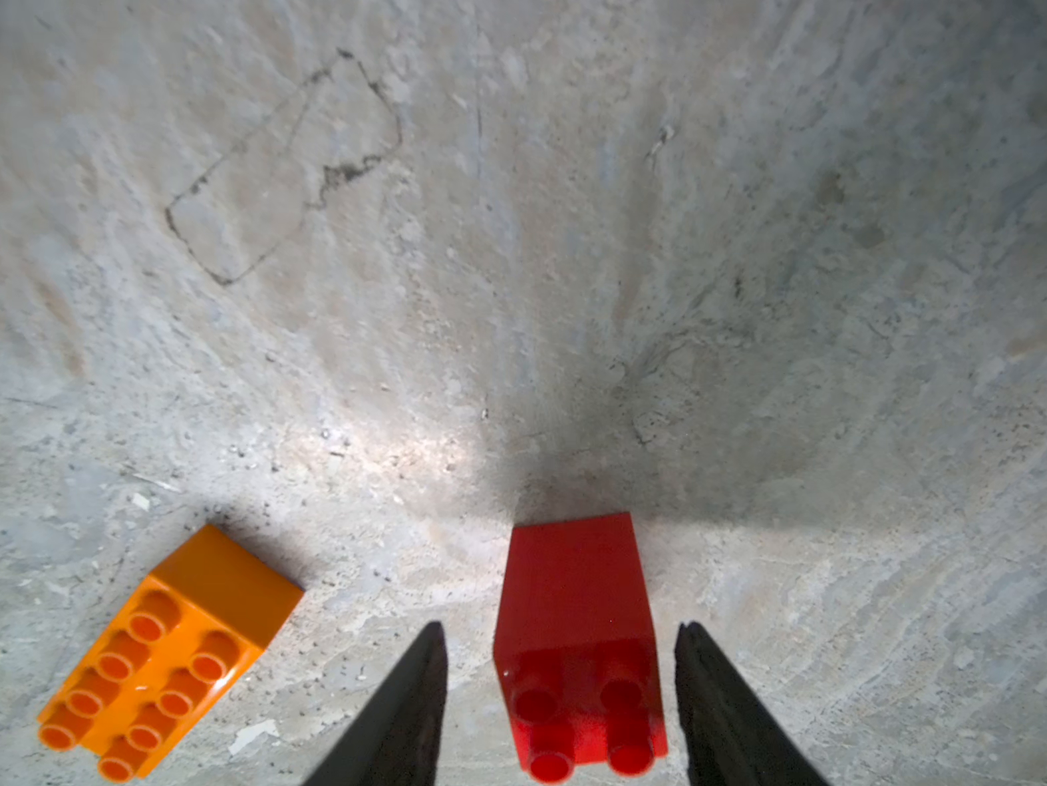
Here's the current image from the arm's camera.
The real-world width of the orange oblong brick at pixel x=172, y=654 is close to 3.1cm.
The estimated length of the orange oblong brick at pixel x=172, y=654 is 6.7cm.
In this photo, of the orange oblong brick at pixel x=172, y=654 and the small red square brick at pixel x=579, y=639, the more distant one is the orange oblong brick.
